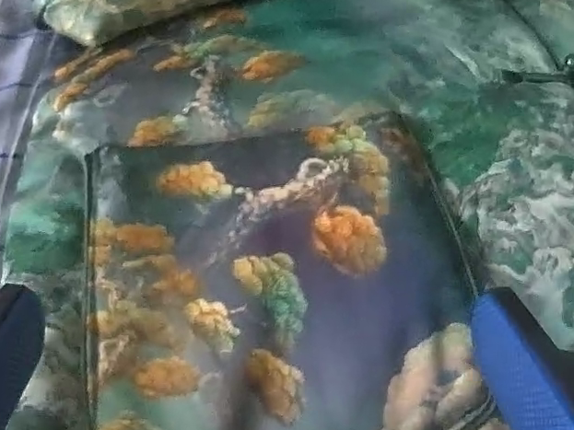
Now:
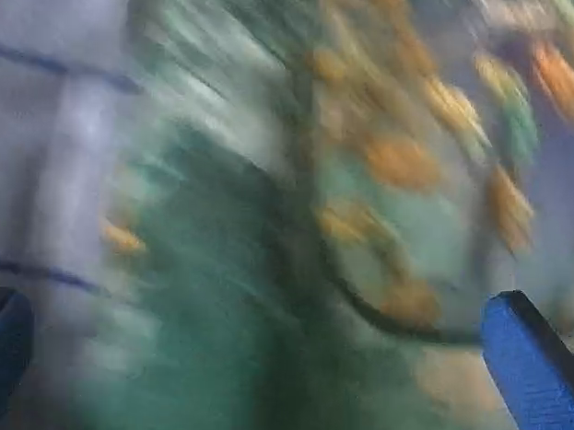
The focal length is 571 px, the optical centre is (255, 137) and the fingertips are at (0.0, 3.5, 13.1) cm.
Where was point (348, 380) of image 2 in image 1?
out of view
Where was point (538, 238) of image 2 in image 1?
[310, 401]
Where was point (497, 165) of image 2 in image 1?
[253, 350]
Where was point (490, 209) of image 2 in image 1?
[251, 389]
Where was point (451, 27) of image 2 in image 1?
[213, 238]
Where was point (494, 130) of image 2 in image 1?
[248, 319]
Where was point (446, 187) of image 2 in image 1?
[199, 384]
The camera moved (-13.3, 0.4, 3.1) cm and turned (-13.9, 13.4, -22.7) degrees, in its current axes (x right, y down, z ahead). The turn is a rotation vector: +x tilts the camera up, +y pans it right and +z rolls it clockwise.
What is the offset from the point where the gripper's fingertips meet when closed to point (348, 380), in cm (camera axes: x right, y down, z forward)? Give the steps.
Match in image 1: out of view, so can't triangulate
Depth: about 10.9 cm
Right of the camera: about 1.9 cm
Down from the camera: about 5.0 cm
From the fingertips = (right, down, depth) - fingertips = (1.9, 5.0, 10.9) - (0.0, 3.5, 13.1) = (1.9, 1.5, -2.2) cm
Is that point where the fingertips would close? yes
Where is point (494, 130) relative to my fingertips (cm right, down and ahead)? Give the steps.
Match in image 1: (248, 319)
Lens distortion: large, but it mostly cancels out here
With the camera's turn undone = (248, 319) rotated by (13.9, -13.4, 22.7) degrees = (74, 139)
Disparity in x = 74 - 494 = -420 px
Pixels from centre = 74 - 255 = -181 px
Depth = (focal length * move right - pixels from centre * move ahead) / disparity = (571 * (-13.3) - (-181) * 3.1) / (-420) = (-7594.3 - (-561.1)) / (-420) = -7033.2 / (-420) = 16.7 cm
Right of the camera: about 7.5 cm
Down from the camera: about -0.2 cm
From the fingertips = (right, down, depth) - fingertips = (7.5, -0.2, 16.7) - (0.0, 3.5, 13.1) = (7.5, -3.7, 3.6) cm
Is that point where the fingertips would close? no
